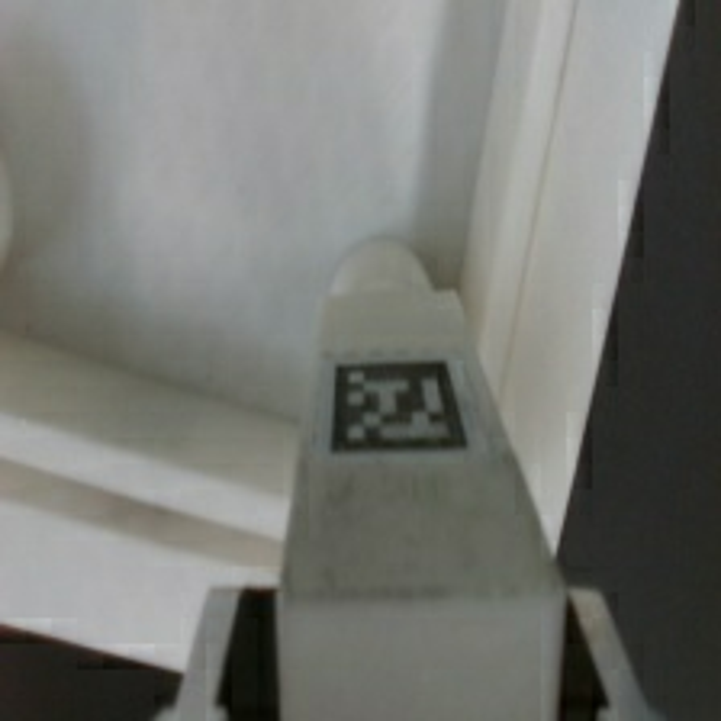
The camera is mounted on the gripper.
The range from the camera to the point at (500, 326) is 0.114 m.
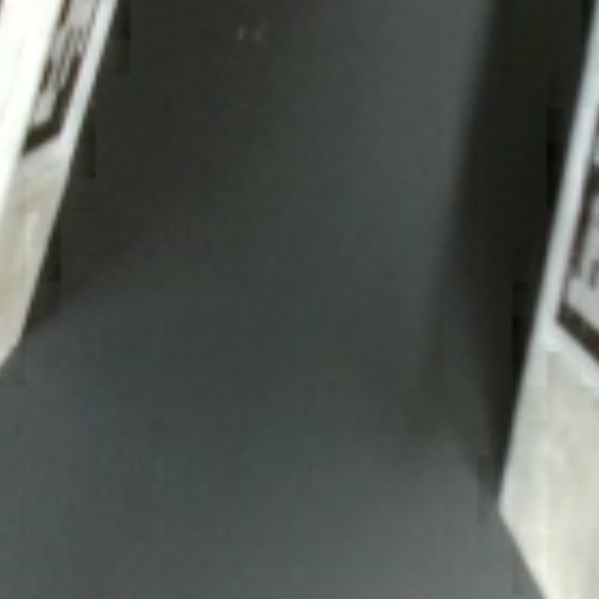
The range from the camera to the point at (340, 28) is 0.107 m.
